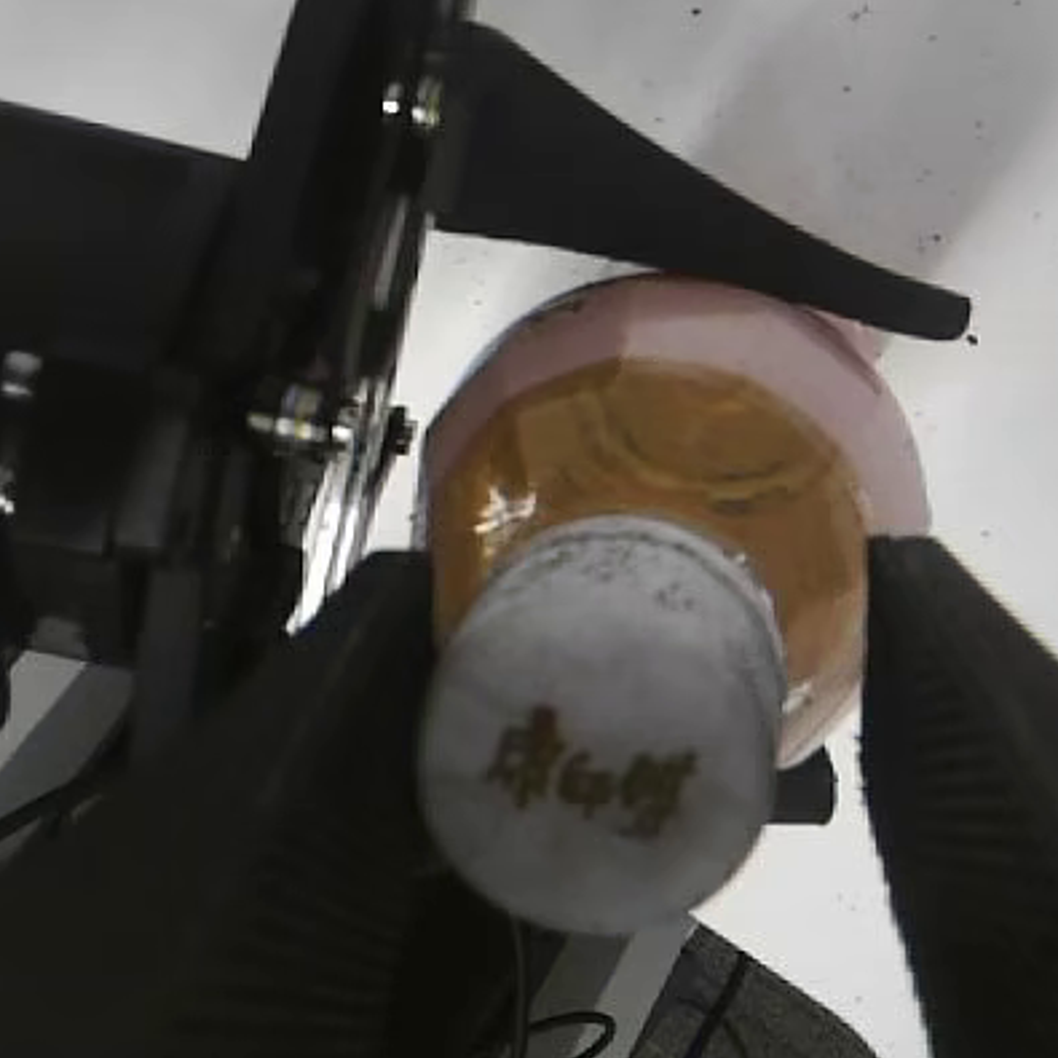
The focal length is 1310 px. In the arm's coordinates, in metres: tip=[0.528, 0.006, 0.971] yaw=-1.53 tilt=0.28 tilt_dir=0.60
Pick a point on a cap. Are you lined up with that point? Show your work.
Cap: at (595, 756)
Going straight down, the gripper lands at: (653, 643)
Error right in the picture ≈ -0.001 m
Error up in the picture ≈ 0.001 m
Picture right, in the arm's axes = (cos(yaw), sin(yaw)) = (cos(-1.53), sin(-1.53)) = (0.041, -0.999)
Picture up, in the arm's axes = (-sin(yaw), cos(yaw)) = (0.999, 0.041)
Move = error right × picture right + error up × picture up = -0.001 × (0.041, -0.999) + 0.001 × (0.999, 0.041) = (0.001, 0.001) m
Goal = tip + move = (0.528, 0.006) + (0.001, 0.001) = (0.529, 0.007) m
Length of the move = √(0.001² + 0.001²) = 0.001 m
Lined up (within 0.02 m)? 0.001 < 0.02, so yes
